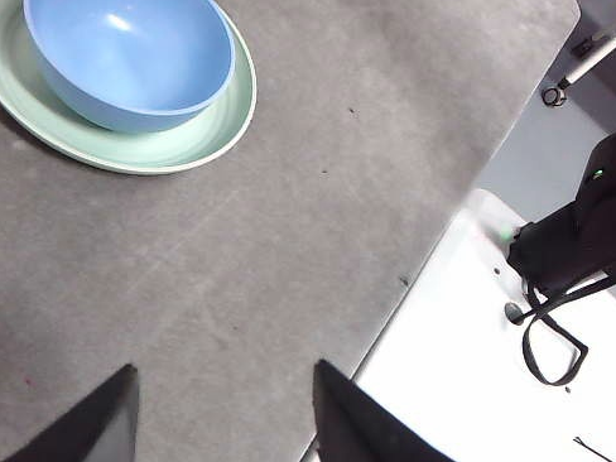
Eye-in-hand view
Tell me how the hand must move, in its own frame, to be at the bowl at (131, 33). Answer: left by 7.1 centimetres; up by 6.7 centimetres; forward by 34.4 centimetres
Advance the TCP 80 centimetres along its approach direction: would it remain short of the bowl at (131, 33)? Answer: no
